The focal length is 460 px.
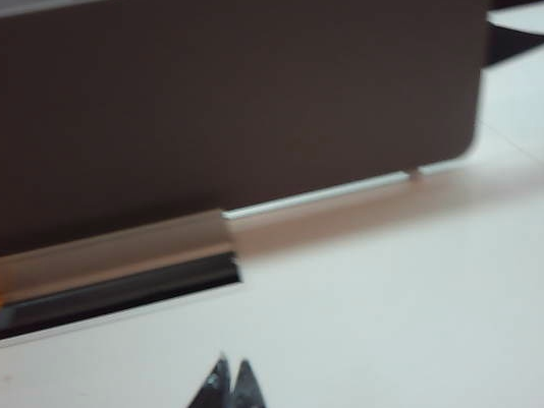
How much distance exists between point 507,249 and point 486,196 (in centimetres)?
12.1

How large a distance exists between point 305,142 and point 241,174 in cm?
10.4

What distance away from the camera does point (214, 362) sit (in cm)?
52.8

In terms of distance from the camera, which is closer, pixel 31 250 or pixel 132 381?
pixel 132 381

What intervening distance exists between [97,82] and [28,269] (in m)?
0.288

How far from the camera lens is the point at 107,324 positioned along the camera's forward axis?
23.57 inches

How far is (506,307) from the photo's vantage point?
53.5cm

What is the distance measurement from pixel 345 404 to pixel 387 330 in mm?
103

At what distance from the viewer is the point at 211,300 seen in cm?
60.6

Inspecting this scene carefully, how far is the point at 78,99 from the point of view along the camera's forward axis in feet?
1.868

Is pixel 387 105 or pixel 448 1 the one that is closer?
pixel 448 1

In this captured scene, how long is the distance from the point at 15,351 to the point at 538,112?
95.8cm

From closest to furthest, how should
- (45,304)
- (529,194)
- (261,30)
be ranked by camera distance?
(261,30) → (45,304) → (529,194)

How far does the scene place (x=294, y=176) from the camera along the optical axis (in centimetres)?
70.3

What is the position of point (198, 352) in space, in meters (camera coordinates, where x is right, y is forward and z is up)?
(-0.086, 0.543, -0.172)

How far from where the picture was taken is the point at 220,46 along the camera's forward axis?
0.570m

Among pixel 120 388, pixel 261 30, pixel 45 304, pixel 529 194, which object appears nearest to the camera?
pixel 120 388

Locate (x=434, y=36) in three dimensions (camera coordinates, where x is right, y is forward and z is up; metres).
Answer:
(0.220, 0.622, 0.228)

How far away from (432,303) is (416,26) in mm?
359

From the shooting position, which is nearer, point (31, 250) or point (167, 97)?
point (167, 97)

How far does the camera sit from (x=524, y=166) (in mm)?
753

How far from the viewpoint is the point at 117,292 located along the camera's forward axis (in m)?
0.644

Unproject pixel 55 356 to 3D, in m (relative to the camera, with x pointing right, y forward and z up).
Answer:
(-0.260, 0.567, -0.184)
